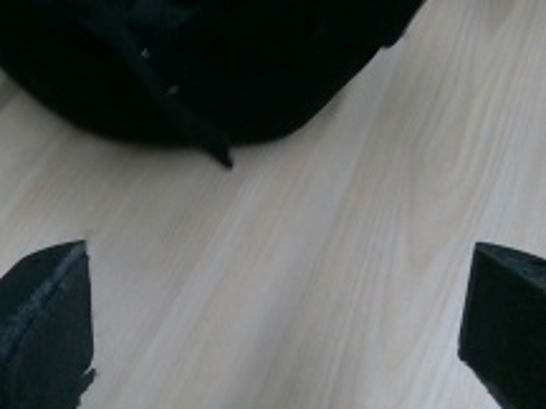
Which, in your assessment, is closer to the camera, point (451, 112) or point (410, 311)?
point (410, 311)

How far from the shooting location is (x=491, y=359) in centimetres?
9.3

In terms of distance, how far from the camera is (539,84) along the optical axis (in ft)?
0.931

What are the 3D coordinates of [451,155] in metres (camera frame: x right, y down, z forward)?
(0.078, -0.021, 0.252)

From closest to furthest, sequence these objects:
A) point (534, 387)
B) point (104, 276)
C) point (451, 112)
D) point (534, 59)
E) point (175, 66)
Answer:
point (534, 387) < point (104, 276) < point (175, 66) < point (451, 112) < point (534, 59)

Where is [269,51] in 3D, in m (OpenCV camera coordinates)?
(-0.002, -0.060, 0.222)

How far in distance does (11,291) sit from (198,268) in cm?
13.1

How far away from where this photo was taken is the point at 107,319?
0.191 meters

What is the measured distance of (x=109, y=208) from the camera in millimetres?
218

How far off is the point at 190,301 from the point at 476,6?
23.3 centimetres

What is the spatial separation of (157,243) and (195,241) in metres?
0.015

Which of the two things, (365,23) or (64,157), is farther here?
(64,157)

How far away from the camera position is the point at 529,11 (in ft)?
1.042

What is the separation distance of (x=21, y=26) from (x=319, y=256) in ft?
0.509

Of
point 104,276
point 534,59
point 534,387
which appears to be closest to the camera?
point 534,387

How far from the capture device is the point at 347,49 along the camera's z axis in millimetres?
218

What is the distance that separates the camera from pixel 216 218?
220 millimetres

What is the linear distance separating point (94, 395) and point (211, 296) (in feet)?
0.175

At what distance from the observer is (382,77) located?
277mm

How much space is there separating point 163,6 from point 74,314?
0.199m

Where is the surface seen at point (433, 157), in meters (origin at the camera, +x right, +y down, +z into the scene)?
(0.070, -0.020, 0.250)

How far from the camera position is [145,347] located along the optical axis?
0.187 metres

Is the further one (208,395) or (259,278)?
(259,278)
